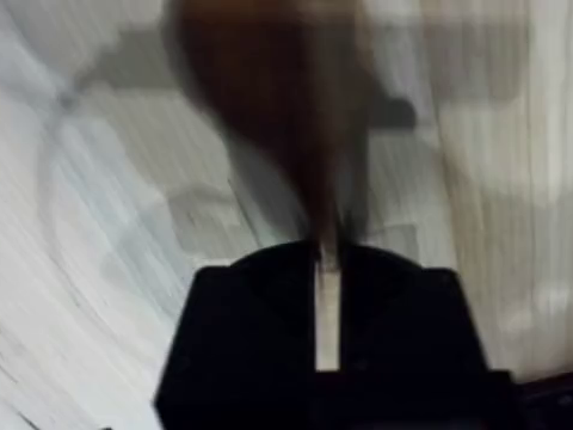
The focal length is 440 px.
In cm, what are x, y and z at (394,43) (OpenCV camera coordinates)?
(3.9, -6.2, 15.4)

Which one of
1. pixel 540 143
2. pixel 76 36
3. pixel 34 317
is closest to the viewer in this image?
pixel 76 36

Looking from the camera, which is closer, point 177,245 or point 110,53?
point 110,53

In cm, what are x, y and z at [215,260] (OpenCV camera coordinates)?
(-3.2, 2.1, 20.6)

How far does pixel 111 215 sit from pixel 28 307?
0.235ft

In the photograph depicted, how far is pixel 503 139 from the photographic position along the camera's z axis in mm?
174

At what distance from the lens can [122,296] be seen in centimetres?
21.7

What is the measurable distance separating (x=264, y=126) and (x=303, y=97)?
0.062 feet

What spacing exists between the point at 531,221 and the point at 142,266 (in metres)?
0.18

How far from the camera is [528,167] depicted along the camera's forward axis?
0.18m

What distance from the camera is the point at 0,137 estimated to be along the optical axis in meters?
0.17

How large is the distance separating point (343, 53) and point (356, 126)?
28mm

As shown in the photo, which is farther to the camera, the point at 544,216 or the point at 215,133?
the point at 544,216

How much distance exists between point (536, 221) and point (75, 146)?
0.20m

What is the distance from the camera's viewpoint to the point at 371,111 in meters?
0.17

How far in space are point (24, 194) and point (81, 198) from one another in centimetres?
2.2

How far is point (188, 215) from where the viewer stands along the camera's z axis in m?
0.19

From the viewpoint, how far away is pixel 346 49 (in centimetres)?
15.4

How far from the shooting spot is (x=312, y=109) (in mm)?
166

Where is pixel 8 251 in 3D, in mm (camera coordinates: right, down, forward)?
(-122, 16, 203)

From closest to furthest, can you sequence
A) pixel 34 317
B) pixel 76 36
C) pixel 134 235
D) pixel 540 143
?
1. pixel 76 36
2. pixel 540 143
3. pixel 134 235
4. pixel 34 317

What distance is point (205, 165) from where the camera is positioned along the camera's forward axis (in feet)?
0.59
